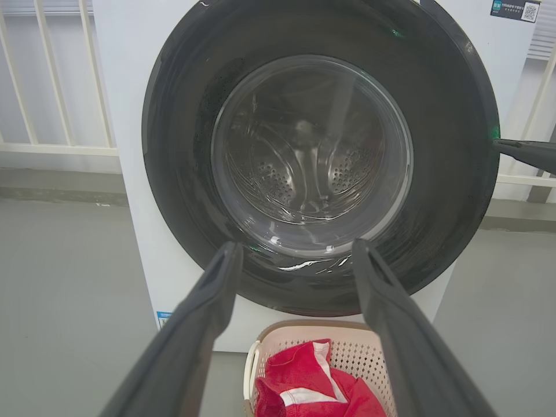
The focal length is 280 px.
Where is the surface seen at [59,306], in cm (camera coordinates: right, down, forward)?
(-55.8, 25.0, 72.4)

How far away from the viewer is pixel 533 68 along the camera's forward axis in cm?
115.0

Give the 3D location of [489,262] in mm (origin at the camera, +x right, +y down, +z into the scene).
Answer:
(932, 238, 1152)

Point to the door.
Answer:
[319,157]

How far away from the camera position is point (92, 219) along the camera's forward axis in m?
1.13

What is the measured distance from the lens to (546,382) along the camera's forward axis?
24.75 inches

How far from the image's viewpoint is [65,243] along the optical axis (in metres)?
0.97

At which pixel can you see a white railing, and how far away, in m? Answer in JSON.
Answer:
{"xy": [13, 144], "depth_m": 1.383}

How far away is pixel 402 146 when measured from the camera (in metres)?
0.44

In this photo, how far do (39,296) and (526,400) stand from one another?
1.25 metres

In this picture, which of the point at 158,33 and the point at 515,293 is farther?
the point at 515,293

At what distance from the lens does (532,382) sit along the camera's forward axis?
0.63 meters

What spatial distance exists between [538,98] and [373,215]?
1.34 m

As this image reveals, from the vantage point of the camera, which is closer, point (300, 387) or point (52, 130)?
point (300, 387)

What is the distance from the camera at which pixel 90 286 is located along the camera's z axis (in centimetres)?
80.1

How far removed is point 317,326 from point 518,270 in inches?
42.83

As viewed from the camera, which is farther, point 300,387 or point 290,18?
point 300,387

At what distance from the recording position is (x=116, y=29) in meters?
0.40

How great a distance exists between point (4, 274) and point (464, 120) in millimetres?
1163
